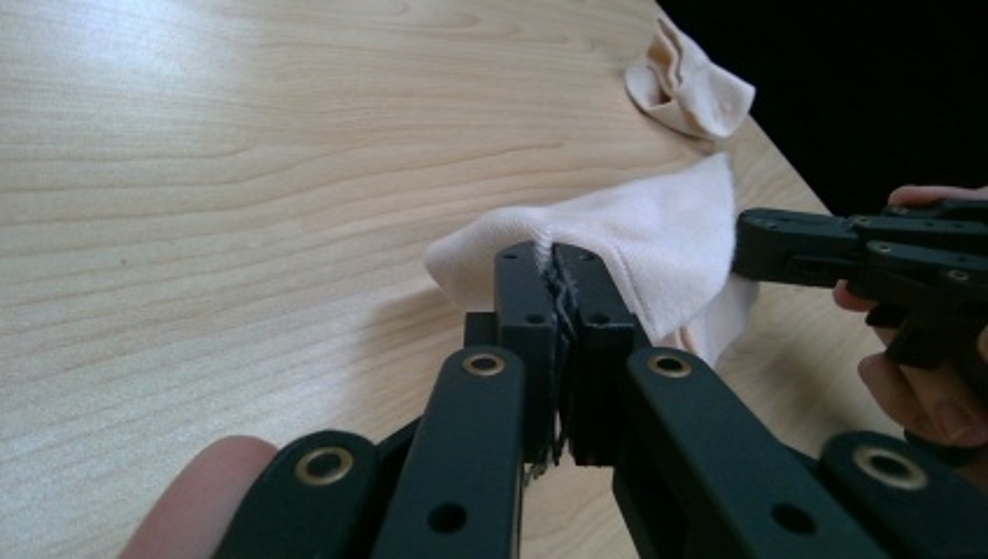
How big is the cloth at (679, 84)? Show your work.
Physical size ≈ 8.1 cm
Edge pixels: (648, 58), (734, 130)
Size in the image = √((734 - 648)² + (130 - 58)²) = 112 px
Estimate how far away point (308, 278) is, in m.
0.14
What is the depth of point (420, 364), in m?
0.15
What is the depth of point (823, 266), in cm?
18.9
